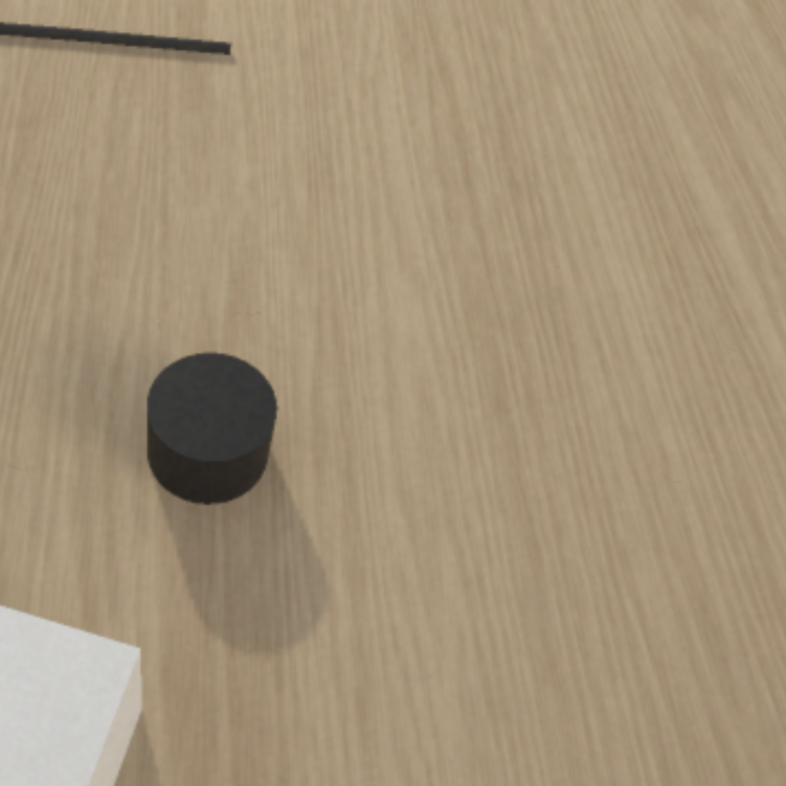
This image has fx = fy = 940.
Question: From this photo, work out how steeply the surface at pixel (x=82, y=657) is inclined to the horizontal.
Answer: around 0 deg

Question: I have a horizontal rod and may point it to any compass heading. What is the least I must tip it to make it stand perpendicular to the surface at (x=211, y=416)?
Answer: around 90 deg

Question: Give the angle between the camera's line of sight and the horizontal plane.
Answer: around 54 deg

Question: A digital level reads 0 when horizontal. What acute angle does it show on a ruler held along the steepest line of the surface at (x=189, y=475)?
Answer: around 90 deg

